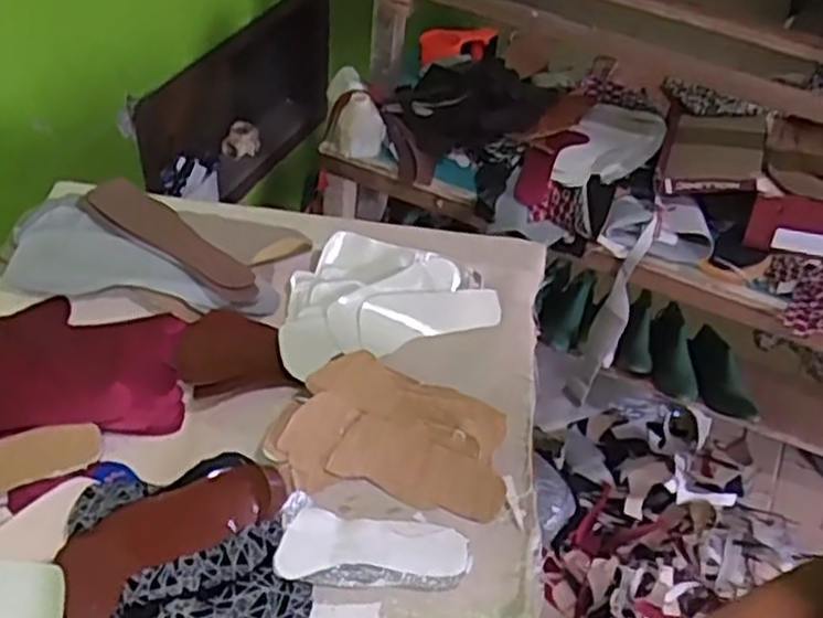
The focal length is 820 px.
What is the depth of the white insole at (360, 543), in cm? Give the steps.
Edge pixels: (279, 543), (468, 540)
Real size ≈ 16.9 cm
Apparent size = √((468 − 279)² + (543 − 540)²) = 189 px
Distance from the camera = focal length × real size ÷ apparent size = 820 × 16.9 ÷ 189 = 73.3 cm
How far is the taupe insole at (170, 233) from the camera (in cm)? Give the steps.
Edge pixels: (94, 187), (257, 294)
Real size ≈ 22.4 cm
Apparent size = √((257 − 94)² + (294 − 187)²) = 195 px
Distance from the camera = focal length × real size ÷ apparent size = 820 × 22.4 ÷ 195 = 94.2 cm
